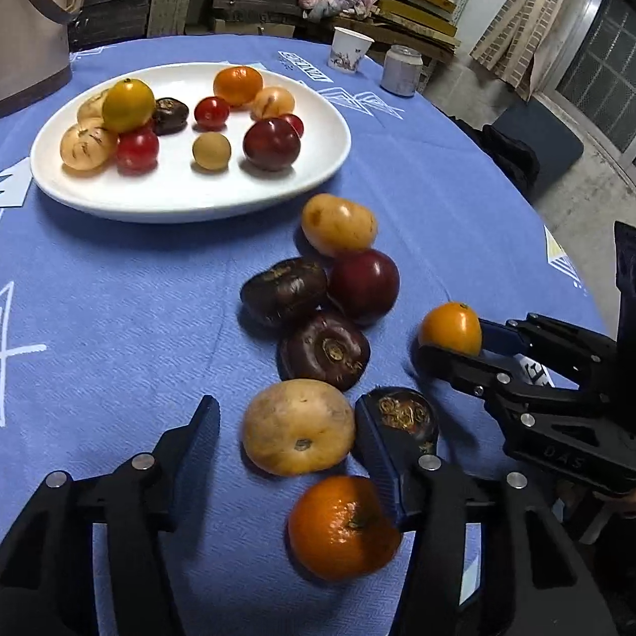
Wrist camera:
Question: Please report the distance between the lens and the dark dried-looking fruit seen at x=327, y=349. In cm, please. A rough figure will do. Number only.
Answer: 14

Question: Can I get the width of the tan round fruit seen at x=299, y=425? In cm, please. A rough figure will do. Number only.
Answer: 4

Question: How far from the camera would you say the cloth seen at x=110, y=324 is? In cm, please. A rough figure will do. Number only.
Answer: 14

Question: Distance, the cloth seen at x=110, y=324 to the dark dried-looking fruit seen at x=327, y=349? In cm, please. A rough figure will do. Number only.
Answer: 11

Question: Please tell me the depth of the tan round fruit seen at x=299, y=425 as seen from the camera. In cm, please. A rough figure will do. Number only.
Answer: 11

